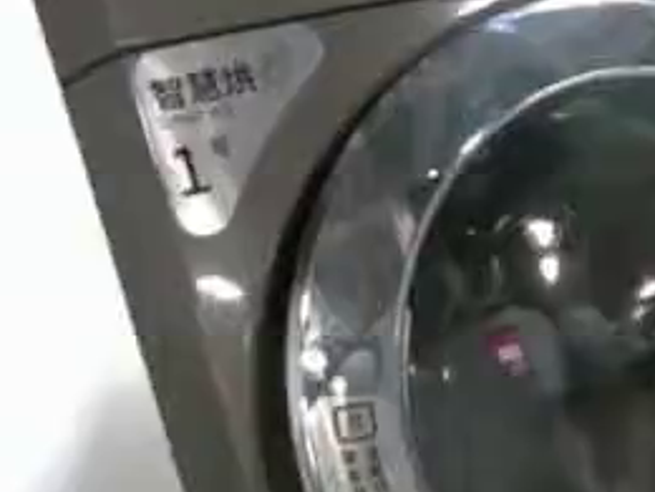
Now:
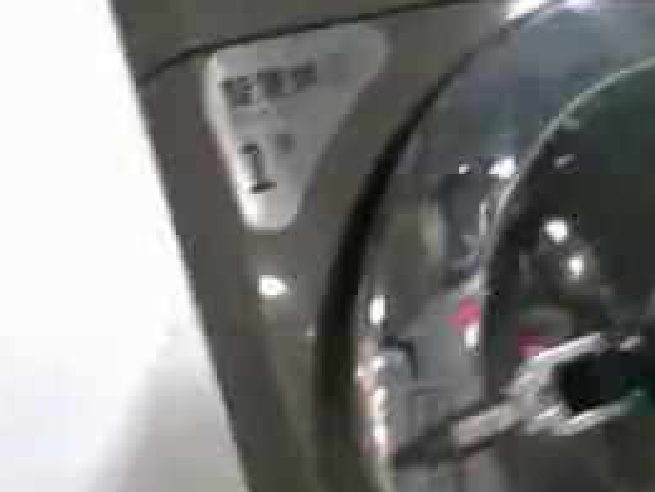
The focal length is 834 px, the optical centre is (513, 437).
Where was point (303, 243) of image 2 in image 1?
[242, 246]
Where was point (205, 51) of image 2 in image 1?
[134, 52]
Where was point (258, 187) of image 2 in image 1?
[191, 191]
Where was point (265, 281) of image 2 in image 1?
[204, 284]
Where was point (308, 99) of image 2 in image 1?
[243, 101]
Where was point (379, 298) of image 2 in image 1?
[312, 304]
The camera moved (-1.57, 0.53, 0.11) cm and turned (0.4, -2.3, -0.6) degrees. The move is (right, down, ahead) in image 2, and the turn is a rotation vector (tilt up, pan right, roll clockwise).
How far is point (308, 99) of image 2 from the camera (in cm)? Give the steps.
Match in image 1: (243, 101)
Lens distortion: small
Without the rotation = (243, 101) rotated by (-0.4, 2.3, 0.6) degrees = (284, 109)
Shift in x = 284 - 308 = -24 px
Pixels from centre = 284 - 513 = -229 px
Depth = (focal length * move right - pixels from centre * move ahead) / shift = (834 * (-1.57) - (-229) * 0.11) / (-24) = (-1309.38 - (-25.19)) / (-24) = -1284.19 / (-24) = 53.5 cm
